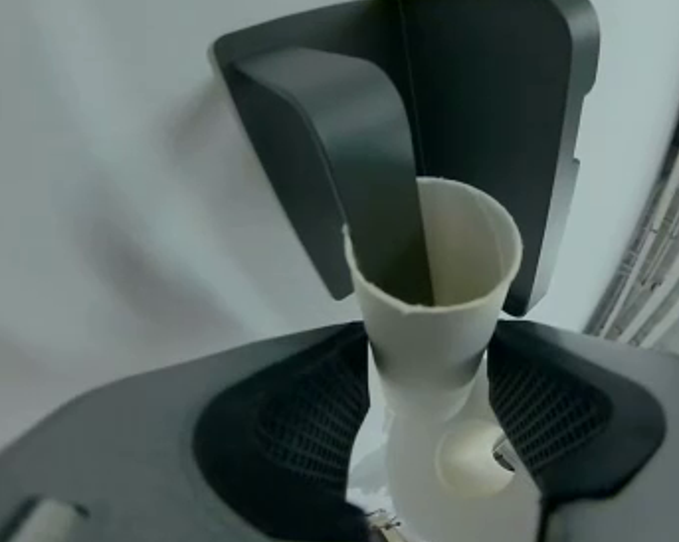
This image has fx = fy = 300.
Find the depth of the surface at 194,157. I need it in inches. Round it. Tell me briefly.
It's 5 in away.
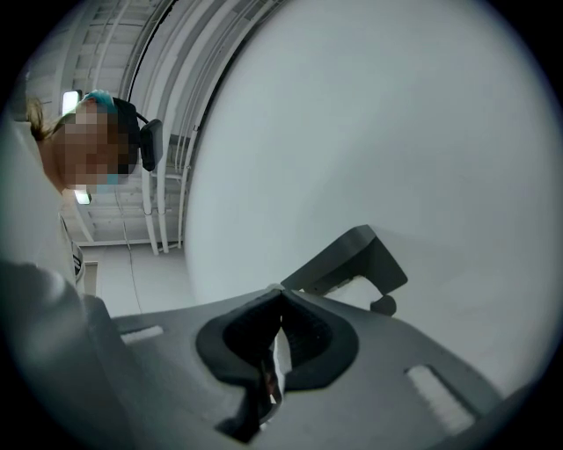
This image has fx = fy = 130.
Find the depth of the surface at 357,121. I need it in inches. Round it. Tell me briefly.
It's 7 in away.
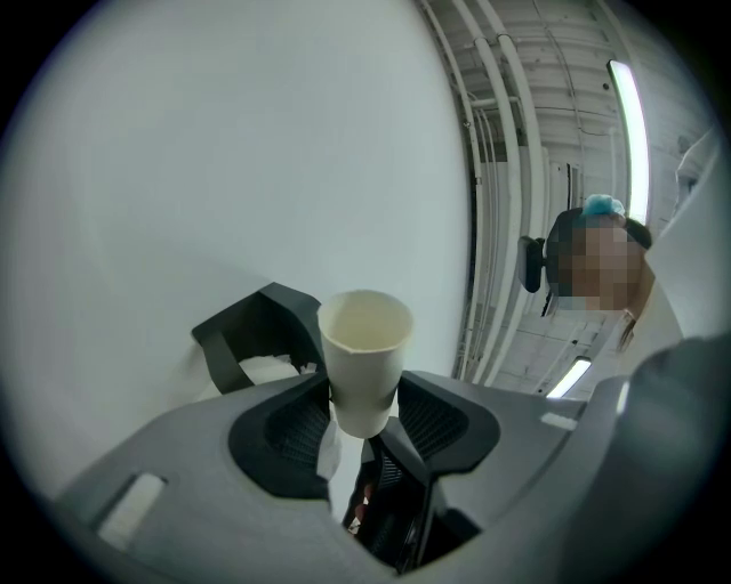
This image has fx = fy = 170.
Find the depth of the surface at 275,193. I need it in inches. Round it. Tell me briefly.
It's 7 in away.
